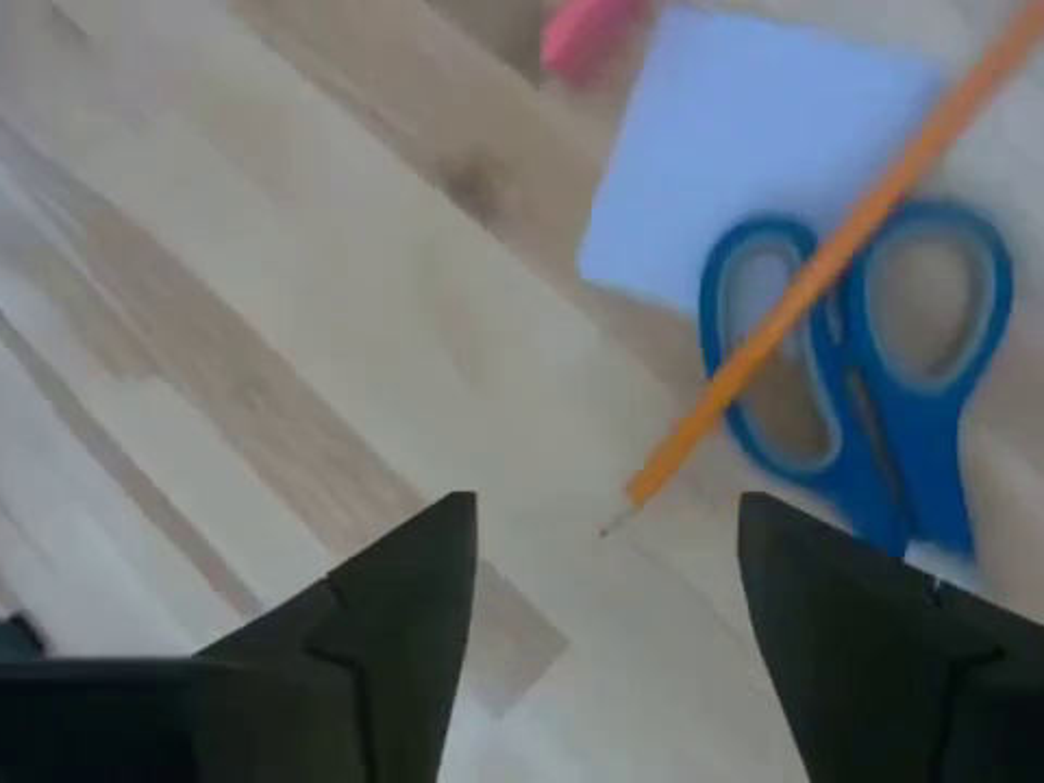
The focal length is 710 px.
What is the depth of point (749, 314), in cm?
19.0
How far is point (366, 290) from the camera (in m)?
0.244
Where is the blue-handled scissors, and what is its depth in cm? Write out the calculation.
Location: (903, 503)
Edges: (836, 503), (1008, 254)
Span in pixels = √((1008 − 836)² + (503 − 254)²) = 303 px
Actual span ≈ 7.2 cm
Depth = focal length × actual span ÷ span in pixels = 710 × 7.2 ÷ 303 = 16.9 cm
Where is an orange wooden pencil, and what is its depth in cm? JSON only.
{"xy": [971, 85], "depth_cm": 16.6}
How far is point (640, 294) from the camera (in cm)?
20.5
